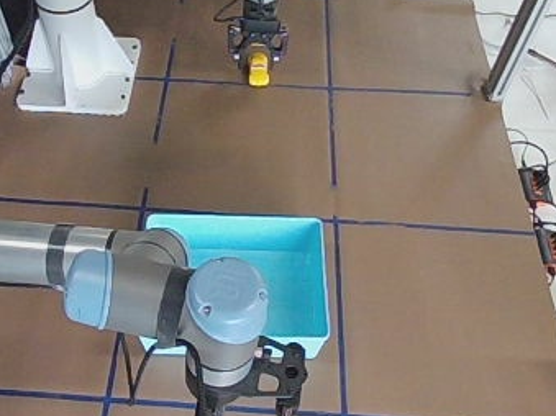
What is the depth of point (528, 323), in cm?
110.5
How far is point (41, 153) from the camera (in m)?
1.347
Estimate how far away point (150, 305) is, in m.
0.566
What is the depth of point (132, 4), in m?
1.654
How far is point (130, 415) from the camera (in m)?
1.007
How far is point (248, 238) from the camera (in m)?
1.176
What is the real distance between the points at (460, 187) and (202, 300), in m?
0.926
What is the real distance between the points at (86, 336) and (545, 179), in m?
1.063
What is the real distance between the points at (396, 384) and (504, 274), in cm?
32.9
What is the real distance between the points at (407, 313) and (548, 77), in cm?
93.6
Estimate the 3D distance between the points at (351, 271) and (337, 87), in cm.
52.0
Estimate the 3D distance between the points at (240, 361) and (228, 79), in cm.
101.0
